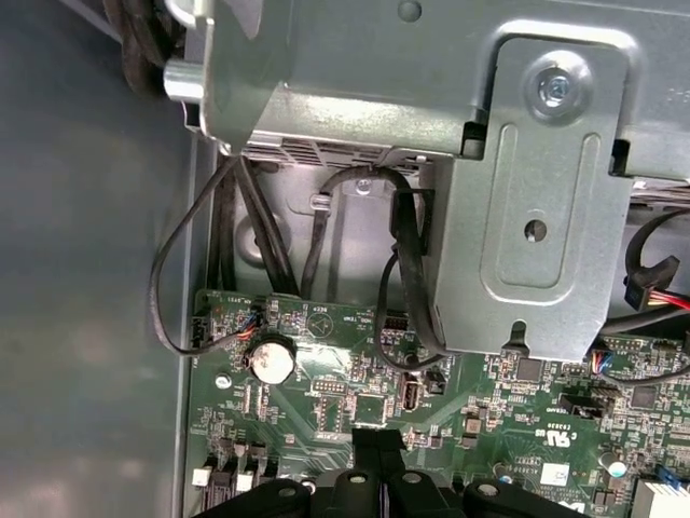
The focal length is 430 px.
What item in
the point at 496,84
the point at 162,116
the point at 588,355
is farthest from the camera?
the point at 588,355

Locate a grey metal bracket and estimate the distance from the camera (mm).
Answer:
[528, 216], 113 mm

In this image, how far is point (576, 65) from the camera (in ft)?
0.36

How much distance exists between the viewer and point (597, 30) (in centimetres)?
10.8

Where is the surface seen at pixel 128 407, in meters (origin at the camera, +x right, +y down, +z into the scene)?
(-0.078, 0.052, 0.154)

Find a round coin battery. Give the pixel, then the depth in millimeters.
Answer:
(272,364), 199 millimeters

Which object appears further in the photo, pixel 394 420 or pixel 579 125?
pixel 394 420

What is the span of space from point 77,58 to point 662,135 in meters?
0.15

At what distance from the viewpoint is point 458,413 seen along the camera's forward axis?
20.8 centimetres

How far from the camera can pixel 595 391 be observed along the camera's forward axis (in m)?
0.20

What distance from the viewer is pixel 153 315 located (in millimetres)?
160

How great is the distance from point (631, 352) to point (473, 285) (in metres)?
0.14

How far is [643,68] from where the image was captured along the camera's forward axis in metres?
0.11

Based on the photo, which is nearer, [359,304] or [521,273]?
[521,273]

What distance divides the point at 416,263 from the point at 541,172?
0.136 feet

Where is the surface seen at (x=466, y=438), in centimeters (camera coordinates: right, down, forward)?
(6.0, 8.5, 20.8)

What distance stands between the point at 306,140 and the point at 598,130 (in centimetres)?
7.7

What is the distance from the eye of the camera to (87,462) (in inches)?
5.12

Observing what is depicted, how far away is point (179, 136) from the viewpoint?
17.1 centimetres
